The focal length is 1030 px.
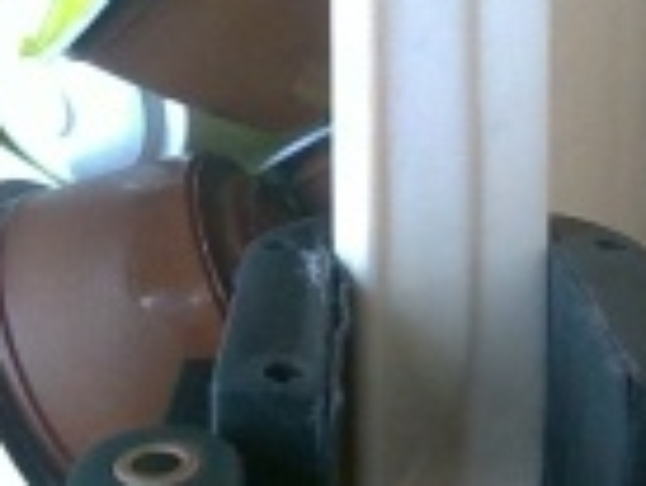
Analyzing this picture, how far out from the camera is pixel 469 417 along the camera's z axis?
3.45 inches

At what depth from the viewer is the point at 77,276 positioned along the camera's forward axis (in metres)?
0.104

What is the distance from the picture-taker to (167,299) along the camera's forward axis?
10.3 cm

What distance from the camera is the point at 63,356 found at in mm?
103

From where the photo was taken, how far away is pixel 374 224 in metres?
0.087

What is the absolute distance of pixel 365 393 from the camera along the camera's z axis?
3.38 inches

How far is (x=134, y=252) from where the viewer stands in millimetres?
104

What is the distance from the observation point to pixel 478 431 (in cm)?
8.8

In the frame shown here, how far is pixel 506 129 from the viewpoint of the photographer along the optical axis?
8.9 centimetres
